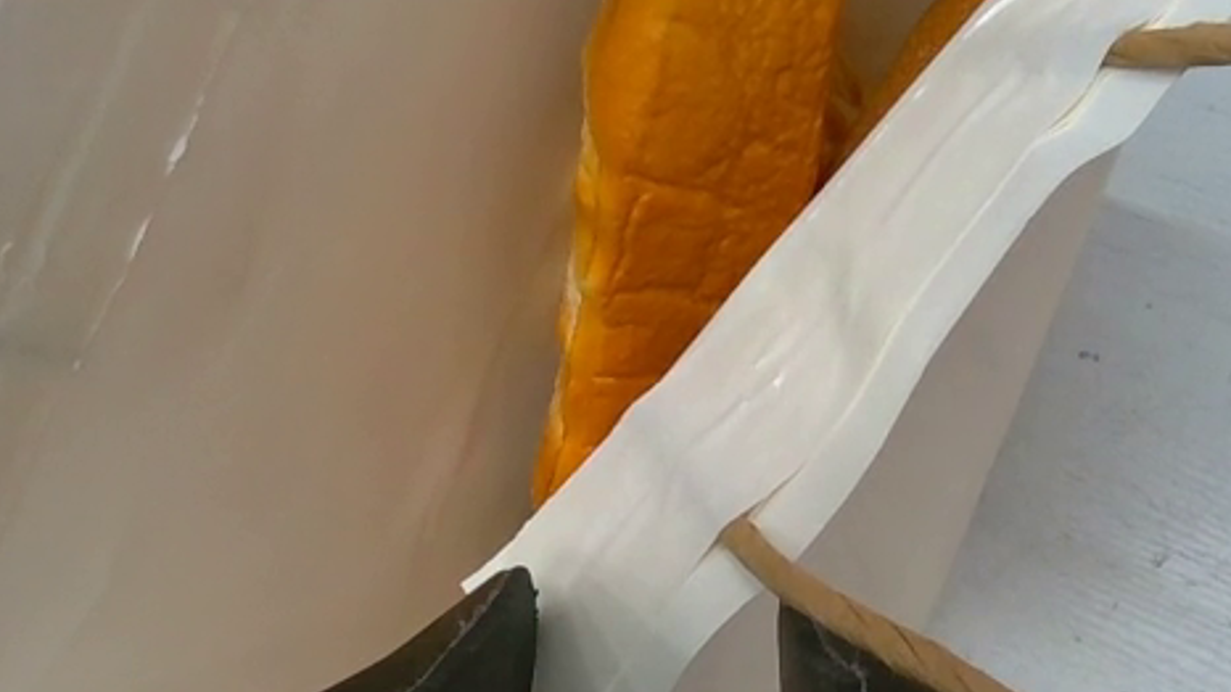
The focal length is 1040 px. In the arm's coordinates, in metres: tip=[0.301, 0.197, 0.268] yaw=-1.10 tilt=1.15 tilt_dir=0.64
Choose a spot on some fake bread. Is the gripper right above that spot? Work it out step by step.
Fake bread: at (706, 138)
Spot straight below the gripper: (654, 598)
Gap right in the image ≈ -0.023 m (measured in the arm's xy plane; from this camera angle, the point appears right of the landing spot)
Gap up in the image ≈ 0.127 m
Image right, in the arm's axes = (cos(yaw), sin(yaw)) = (cos(-1.10), sin(-1.10)) = (0.454, -0.891)
Image up, in the arm's axes = (-sin(yaw), cos(yaw)) = (0.891, 0.454)
Move = gap right × image right + gap up × image up = -0.023 × (0.454, -0.891) + 0.127 × (0.891, 0.454) = (0.103, 0.078) m
New position = tip + move = (0.301, 0.197) + (0.103, 0.078) = (0.404, 0.275) m
Distance to move = √(0.103² + 0.078²) = 0.129 m
Lined up (within 0.02 m)? 0.129 ≥ 0.02, so no
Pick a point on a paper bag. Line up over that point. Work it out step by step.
Paper bag: at (212, 209)
Spot straight below the gripper: (654, 598)
Gap right in the image ≈ -0.096 m
Gap up in the image ≈ 0.080 m
Image right, in the arm's axes = (cos(yaw), sin(yaw)) = (cos(-1.10), sin(-1.10)) = (0.454, -0.891)
Image up, in the arm's axes = (-sin(yaw), cos(yaw)) = (0.891, 0.454)
Move = gap right × image right + gap up × image up = -0.096 × (0.454, -0.891) + 0.080 × (0.891, 0.454) = (0.028, 0.122) m
New position = tip + move = (0.301, 0.197) + (0.028, 0.122) = (0.329, 0.319) m
Distance to move = √(0.028² + 0.122²) = 0.125 m
Lined up before moving (within 0.02 m)? 0.125 ≥ 0.02, so no
